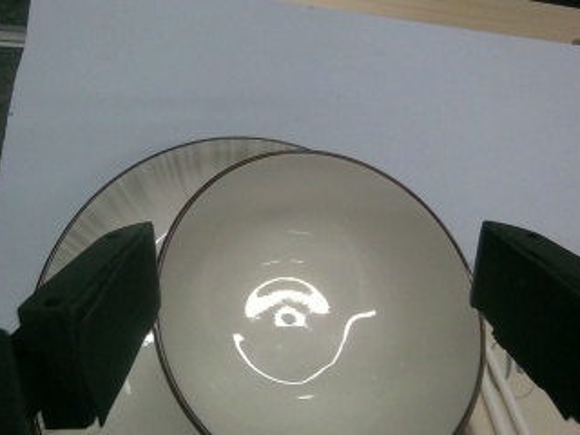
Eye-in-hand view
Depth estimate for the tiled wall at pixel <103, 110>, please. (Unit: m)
not in the image
Range to the point at <77, 171>? (Unit: m)
0.209 m
What's the spatial distance between the bowl at pixel <319, 299> and the point at <372, 29>? (Unit: m)
0.240 m
